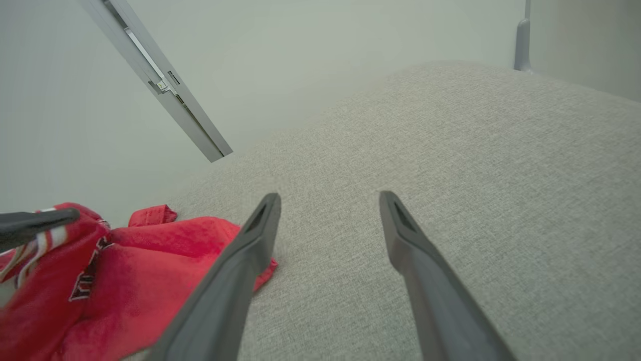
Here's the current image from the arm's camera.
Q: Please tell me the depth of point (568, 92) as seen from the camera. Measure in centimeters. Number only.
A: 23.9
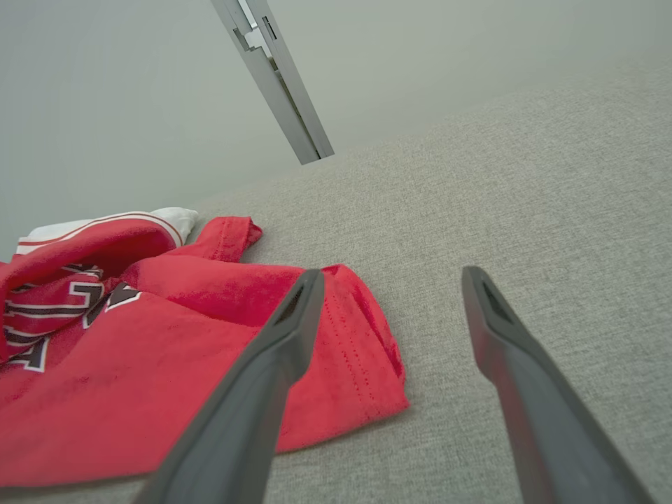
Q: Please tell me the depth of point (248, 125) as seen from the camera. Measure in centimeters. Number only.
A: 68.4
